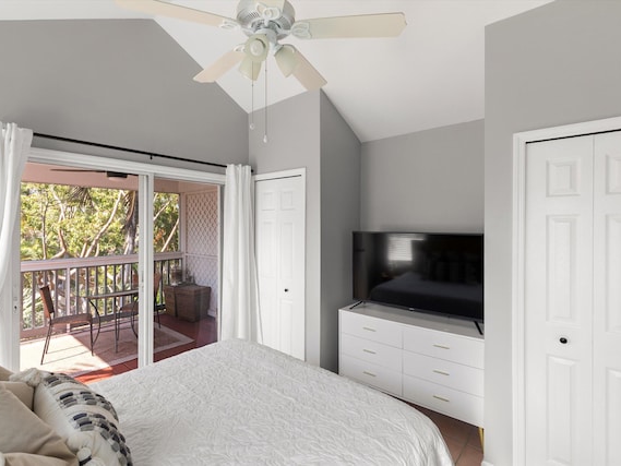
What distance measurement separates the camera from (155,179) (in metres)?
3.01

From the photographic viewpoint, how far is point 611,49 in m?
1.78

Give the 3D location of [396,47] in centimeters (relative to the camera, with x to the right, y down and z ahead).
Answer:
(65, -140, 247)

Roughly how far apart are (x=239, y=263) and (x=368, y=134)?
6.30 feet

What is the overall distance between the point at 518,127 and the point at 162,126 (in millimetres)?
2826

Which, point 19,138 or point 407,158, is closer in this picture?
point 19,138

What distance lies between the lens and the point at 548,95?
1.95m

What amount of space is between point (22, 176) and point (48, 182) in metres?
0.20

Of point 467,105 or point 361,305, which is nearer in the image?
point 467,105

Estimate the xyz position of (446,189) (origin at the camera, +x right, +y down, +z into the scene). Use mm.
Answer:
(1266, -406, 3054)

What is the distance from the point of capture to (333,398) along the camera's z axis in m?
1.61

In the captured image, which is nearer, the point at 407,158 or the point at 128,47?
the point at 128,47

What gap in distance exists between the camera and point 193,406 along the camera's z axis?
5.00 ft

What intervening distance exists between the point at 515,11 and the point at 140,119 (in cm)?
288

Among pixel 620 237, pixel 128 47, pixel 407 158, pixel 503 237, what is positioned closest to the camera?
pixel 620 237

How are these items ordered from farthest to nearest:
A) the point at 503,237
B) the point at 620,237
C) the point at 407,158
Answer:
1. the point at 407,158
2. the point at 503,237
3. the point at 620,237

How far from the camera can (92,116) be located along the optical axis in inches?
98.8

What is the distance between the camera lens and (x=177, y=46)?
3026mm

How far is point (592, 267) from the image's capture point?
6.10 ft

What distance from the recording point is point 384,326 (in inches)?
112

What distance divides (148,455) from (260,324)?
2403 millimetres

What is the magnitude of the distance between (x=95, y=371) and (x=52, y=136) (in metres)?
1.96

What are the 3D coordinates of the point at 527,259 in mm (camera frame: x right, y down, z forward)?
(1339, 162, 2042)
